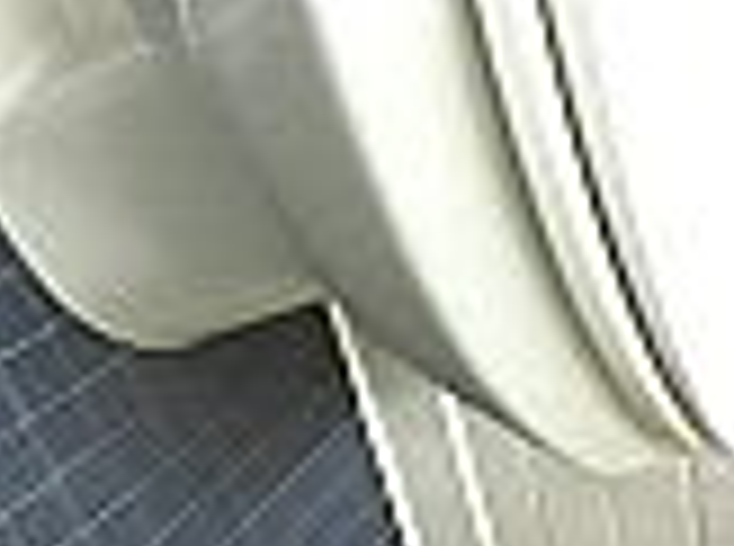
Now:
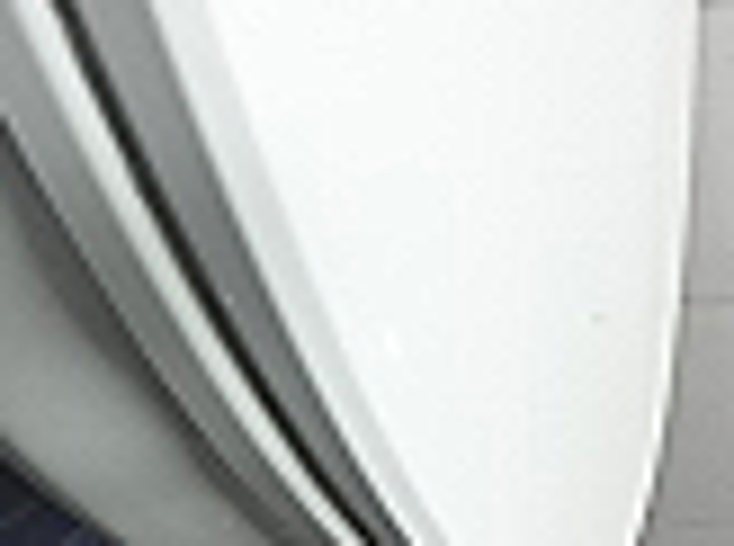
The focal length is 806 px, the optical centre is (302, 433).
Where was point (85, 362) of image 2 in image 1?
[508, 251]
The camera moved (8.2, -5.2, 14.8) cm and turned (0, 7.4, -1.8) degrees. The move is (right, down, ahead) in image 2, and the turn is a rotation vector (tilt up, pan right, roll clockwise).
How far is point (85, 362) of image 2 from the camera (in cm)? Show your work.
Match in image 1: (508, 251)
Lens distortion: small
Without the rotation = (508, 251) rotated by (0, -7.4, 1.8) degrees = (405, 260)
Parallax in x = 405 − 85 = 320 px
Pixels from centre = 405 − 302 = 103 px
Depth = (focal length × move right − pixels from centre × move ahead) / parallax = (806 × 8.2 − 103 × 14.8) / 320 = (6609.2 − 1524.4) / 320 = 5084.8 / 320 = 15.9 cm
